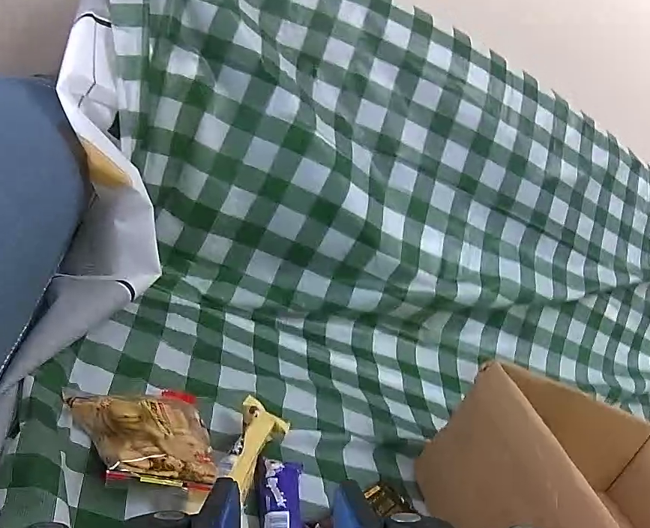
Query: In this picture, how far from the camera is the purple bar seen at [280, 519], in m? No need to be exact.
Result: 0.32 metres or so.
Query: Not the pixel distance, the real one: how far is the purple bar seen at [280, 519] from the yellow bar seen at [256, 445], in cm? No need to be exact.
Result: Estimated: 6 centimetres.
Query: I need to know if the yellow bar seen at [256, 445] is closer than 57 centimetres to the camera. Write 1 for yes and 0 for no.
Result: 1
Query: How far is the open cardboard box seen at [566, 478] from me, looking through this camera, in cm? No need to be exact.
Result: Maybe 32 centimetres.
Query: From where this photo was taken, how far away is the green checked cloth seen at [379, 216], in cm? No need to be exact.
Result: The depth is 66 centimetres.
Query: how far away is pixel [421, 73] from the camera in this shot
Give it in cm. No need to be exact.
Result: The depth is 68 centimetres.
